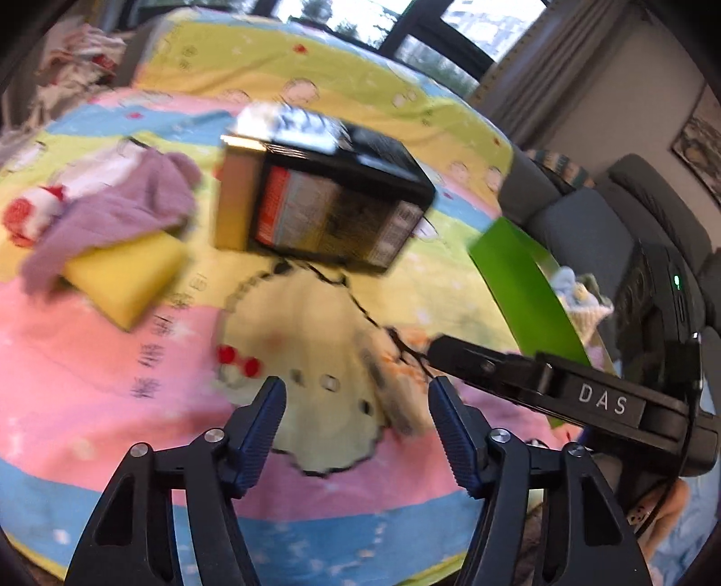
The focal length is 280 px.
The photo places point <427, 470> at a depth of 151 mm.
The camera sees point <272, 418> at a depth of 94 mm.
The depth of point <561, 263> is 671 mm.
